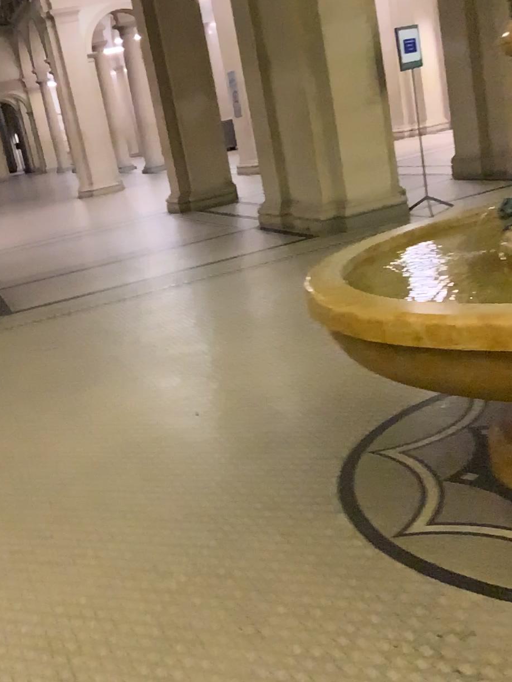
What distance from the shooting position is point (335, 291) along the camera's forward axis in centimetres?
280

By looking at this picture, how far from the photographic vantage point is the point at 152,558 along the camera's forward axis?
3.00 meters

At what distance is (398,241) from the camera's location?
3547mm

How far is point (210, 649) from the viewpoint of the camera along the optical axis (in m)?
2.42

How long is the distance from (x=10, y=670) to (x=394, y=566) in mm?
1156

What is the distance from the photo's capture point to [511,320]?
85.9 inches

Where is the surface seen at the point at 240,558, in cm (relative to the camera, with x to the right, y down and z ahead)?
(-5, 71, 289)

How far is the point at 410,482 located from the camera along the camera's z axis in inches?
125

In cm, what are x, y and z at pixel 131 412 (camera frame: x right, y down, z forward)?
(-64, 36, 450)

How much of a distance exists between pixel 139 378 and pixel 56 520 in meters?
1.63

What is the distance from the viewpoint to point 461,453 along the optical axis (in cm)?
335

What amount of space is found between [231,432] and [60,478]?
78cm

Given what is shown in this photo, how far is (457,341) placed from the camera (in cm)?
229

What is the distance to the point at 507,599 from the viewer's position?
2412 millimetres

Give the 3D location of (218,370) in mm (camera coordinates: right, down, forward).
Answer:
(-204, 163, 4871)
